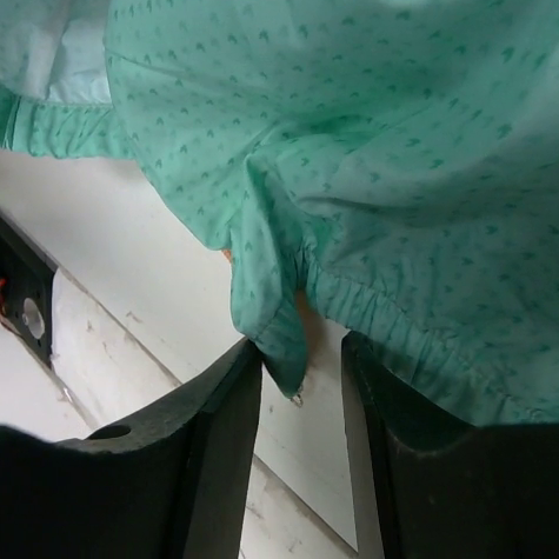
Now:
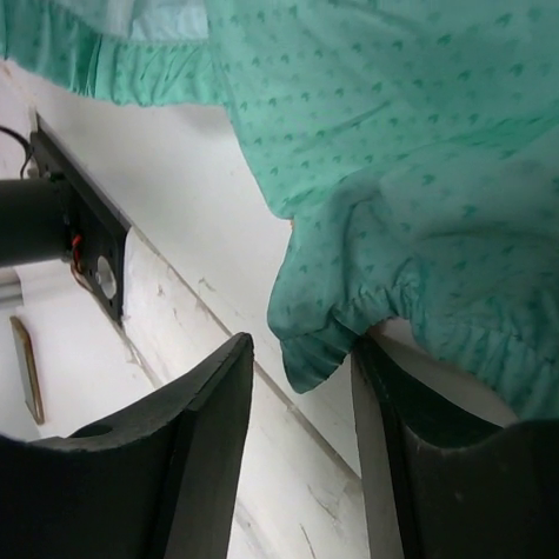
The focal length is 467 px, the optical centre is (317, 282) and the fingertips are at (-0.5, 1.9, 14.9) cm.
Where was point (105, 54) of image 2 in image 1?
[23, 113]
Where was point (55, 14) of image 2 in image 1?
out of view
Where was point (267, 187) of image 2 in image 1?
[199, 228]
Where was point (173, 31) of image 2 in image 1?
[87, 95]
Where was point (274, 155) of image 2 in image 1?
[197, 196]
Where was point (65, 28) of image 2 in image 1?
out of view
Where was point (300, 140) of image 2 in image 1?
[215, 174]
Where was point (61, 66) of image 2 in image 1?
out of view
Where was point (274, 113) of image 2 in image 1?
[187, 158]
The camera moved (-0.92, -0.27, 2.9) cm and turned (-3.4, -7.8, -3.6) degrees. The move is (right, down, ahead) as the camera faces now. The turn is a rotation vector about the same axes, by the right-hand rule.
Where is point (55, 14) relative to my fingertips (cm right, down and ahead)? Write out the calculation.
Same point in image 1: out of view, so can't triangulate
Depth by eye ≈ 13.9 cm
Right of the camera ≈ -7.9 cm
Down from the camera ≈ -8.1 cm
Offset = (right, down, depth) - fingertips = (-7.9, -8.1, 13.9) - (-0.5, 1.9, 14.9) = (-7.4, -10.0, -1.0) cm
If I closed now, would that point be between the fingertips? no
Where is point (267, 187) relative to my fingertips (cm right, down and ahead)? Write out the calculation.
Same point in image 1: (199, 228)
Lens distortion: small
Without the rotation = (199, 228) rotated by (3.4, 7.8, 3.6) degrees = (268, 196)
Disparity in y = 196 - 187 = 9 px, too small to triangulate
Depth by eye ≈ 14.3 cm
Right of the camera = (x - centre x) · depth / focal length = (267 - 317) · 14.3 / 467 = -1.5 cm
Down from the camera = (y - centre y) · depth / focal length = (187 - 282) · 14.3 / 467 = -2.9 cm
Offset = (right, down, depth) - fingertips = (-1.5, -2.9, 14.3) - (-0.5, 1.9, 14.9) = (-1.0, -4.8, -0.6) cm
If I closed now, would that point be between the fingertips? no
